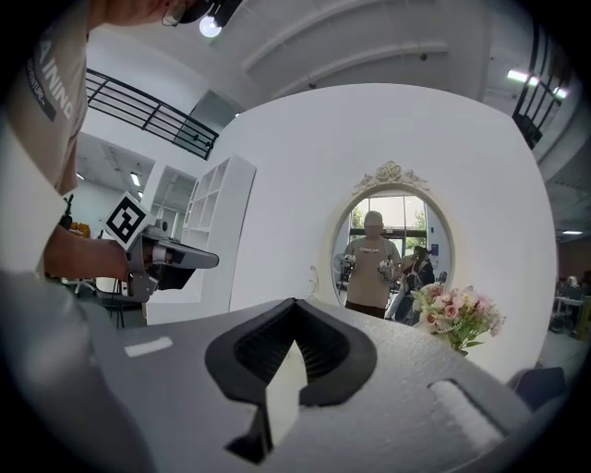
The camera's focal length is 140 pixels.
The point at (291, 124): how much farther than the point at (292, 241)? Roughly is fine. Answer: 268mm
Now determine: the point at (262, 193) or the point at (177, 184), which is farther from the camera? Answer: The point at (177, 184)
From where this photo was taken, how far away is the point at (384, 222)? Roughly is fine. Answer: 490mm
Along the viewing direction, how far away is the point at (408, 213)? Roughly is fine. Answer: 437mm
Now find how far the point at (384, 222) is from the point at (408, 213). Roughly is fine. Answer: 97mm
